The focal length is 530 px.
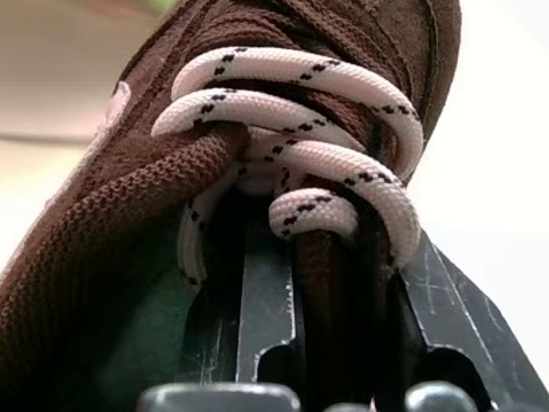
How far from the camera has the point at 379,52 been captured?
8.4 centimetres

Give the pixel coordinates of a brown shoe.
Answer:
(305, 52)

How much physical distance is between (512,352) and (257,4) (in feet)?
0.205

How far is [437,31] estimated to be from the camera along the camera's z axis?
0.307 feet

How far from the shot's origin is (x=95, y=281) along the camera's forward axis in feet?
0.224

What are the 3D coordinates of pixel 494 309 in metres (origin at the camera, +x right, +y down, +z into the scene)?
(0.027, 0.013, 0.064)

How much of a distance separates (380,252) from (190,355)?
2.6 cm

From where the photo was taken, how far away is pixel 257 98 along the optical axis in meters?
0.070

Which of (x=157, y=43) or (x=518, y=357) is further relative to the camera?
(x=157, y=43)

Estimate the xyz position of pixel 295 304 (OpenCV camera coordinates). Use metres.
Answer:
(0.002, 0.012, 0.062)

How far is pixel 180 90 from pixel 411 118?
0.033 metres

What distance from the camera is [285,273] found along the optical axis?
0.066 metres

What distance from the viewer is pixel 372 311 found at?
68mm

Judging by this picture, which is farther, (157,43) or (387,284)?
(157,43)

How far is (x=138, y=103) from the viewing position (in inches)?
3.19

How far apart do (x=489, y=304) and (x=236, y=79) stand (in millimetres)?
44

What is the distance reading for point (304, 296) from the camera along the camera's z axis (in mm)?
67
